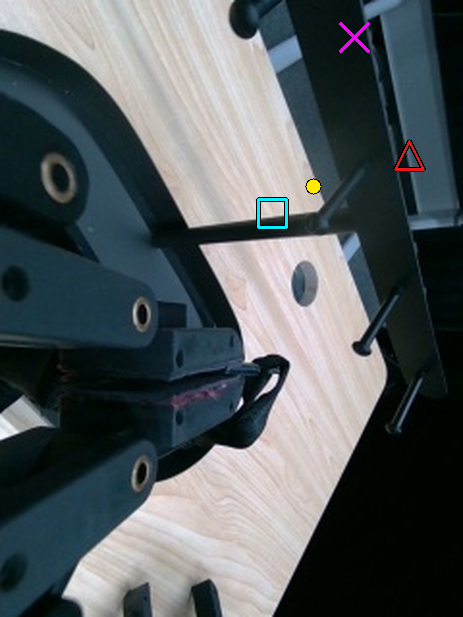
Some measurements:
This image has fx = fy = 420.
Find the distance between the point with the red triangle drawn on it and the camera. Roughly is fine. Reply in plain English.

The depth is 153 centimetres.

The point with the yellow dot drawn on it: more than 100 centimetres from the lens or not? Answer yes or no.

No

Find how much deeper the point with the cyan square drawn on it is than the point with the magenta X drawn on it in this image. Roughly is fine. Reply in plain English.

Looks like 28 centimetres.

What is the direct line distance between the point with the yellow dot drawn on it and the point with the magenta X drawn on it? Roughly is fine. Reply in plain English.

~33 centimetres

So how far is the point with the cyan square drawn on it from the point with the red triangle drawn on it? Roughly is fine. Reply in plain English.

About 135 centimetres apart.

